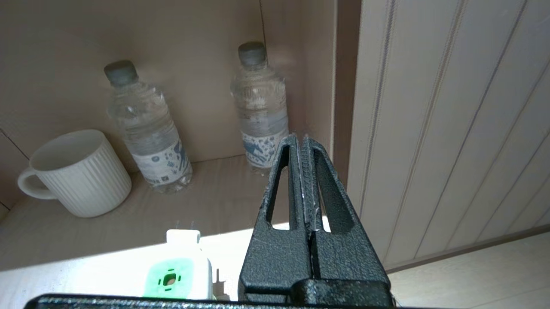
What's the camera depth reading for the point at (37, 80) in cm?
37.9 cm
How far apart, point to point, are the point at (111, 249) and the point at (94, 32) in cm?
28.2 cm
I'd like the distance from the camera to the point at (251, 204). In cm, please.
39.0 cm
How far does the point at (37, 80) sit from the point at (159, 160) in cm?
19.9 cm
